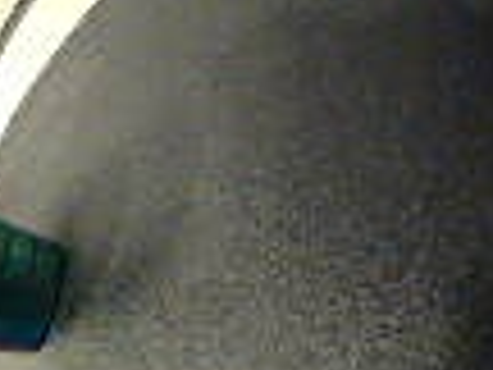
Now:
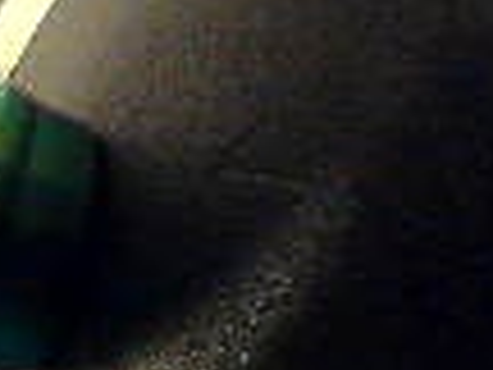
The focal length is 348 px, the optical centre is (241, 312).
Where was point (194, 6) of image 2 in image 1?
[77, 195]
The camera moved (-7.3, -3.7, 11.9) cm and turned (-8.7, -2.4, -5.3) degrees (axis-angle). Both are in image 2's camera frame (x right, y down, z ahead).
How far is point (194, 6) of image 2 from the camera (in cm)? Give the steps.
Same point in image 1: (77, 195)
Lens distortion: too large to triangulate
Estimated depth: about 6.4 cm
